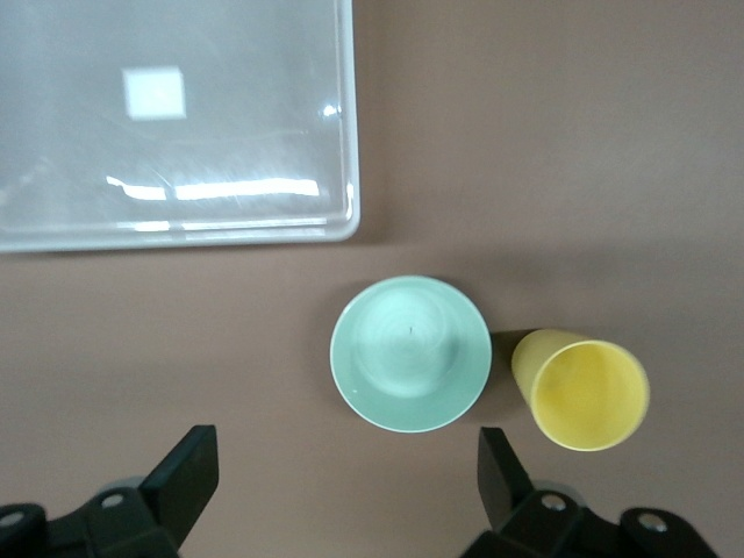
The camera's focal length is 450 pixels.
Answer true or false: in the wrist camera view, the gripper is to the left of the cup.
true
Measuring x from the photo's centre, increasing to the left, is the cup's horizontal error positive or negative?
negative
